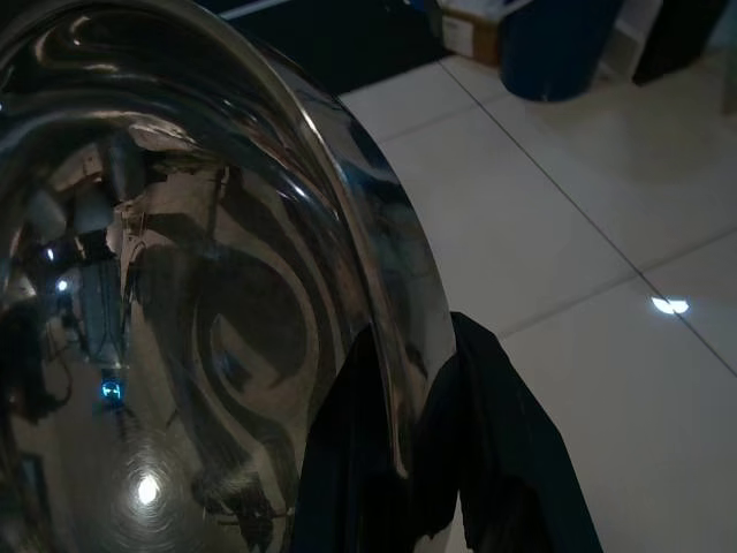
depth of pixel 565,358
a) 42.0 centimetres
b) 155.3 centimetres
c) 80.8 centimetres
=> c) 80.8 centimetres
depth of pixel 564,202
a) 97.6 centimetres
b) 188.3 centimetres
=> a) 97.6 centimetres
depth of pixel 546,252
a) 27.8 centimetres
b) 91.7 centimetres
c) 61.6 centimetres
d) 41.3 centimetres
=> b) 91.7 centimetres
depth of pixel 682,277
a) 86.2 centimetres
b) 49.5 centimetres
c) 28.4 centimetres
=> a) 86.2 centimetres
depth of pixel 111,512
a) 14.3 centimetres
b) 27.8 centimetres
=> a) 14.3 centimetres
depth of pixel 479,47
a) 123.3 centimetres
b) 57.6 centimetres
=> a) 123.3 centimetres
